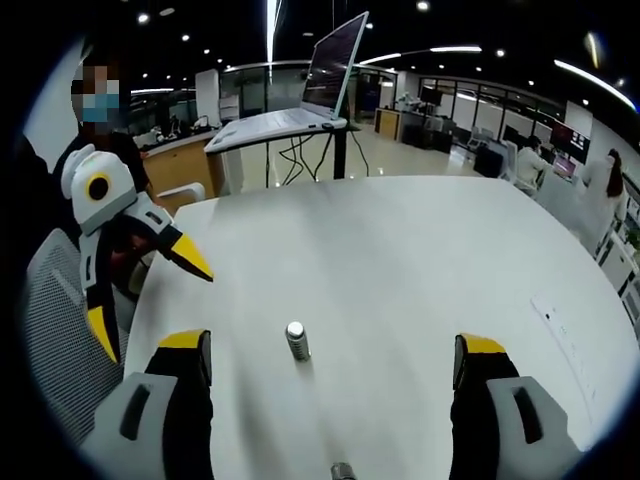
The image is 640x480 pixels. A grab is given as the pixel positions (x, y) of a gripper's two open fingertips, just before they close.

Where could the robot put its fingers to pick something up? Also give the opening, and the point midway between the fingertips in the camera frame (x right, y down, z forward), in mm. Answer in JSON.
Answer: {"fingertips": [[278, 349], [319, 340]], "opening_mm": 36, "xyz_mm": [-25, 85, 163]}

